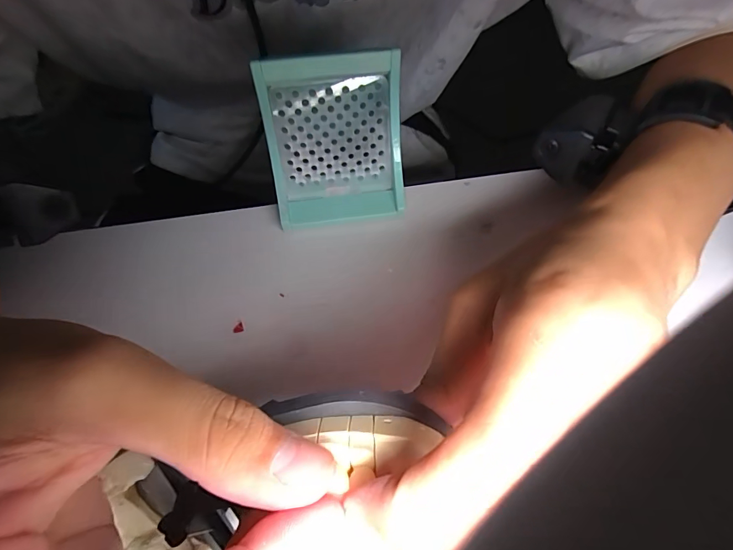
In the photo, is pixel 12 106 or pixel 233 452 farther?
pixel 12 106

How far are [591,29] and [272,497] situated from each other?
347 millimetres

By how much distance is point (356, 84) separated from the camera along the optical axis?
213 millimetres

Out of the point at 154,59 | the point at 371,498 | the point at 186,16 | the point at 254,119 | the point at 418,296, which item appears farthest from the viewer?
the point at 254,119

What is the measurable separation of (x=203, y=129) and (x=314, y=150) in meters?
0.284

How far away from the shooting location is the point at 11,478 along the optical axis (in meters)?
0.081

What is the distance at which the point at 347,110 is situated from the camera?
220mm

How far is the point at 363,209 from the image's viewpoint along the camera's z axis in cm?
24.4

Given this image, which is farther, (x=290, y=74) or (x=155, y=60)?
(x=155, y=60)

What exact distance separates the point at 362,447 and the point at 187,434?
4.6 centimetres

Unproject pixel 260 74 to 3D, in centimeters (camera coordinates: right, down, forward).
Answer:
(-5.3, -10.1, 19.7)

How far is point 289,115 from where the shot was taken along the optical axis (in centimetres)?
21.7

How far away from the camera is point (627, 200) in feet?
0.524

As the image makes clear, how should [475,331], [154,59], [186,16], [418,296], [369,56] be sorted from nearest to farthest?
[475,331], [369,56], [418,296], [186,16], [154,59]

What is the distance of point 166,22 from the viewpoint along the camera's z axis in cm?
27.0

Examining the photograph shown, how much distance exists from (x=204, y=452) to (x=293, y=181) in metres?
0.174

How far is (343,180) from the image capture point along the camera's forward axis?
0.239 metres

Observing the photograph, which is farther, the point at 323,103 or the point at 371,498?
the point at 323,103

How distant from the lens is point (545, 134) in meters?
0.233

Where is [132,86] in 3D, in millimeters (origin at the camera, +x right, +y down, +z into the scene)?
(-203, -164, 342)

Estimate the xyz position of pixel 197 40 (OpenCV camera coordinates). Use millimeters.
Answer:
(-124, -171, 286)

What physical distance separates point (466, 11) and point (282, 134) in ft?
0.543

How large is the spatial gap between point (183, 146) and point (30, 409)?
1.438 ft
